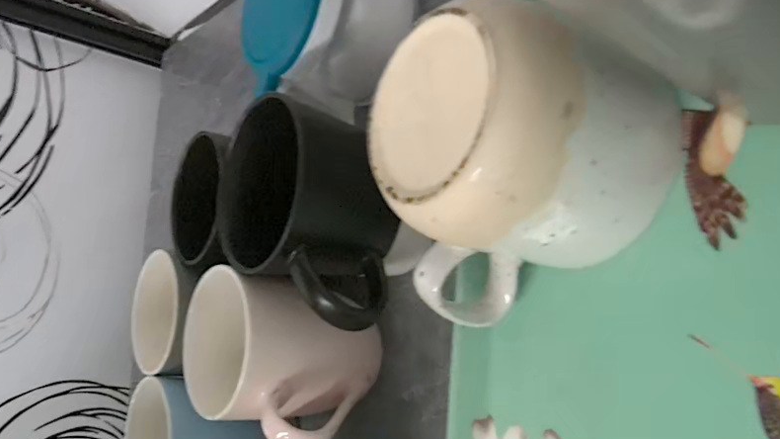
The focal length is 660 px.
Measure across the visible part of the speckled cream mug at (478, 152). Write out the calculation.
Real size ≈ 11.6 cm
Opposite edges: (376, 92), (629, 242)
Size in pixels = √((629 - 376)² + (242 - 92)²) = 294 px
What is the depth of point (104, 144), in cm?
82.0
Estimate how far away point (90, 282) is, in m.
0.818
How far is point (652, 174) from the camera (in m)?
0.251
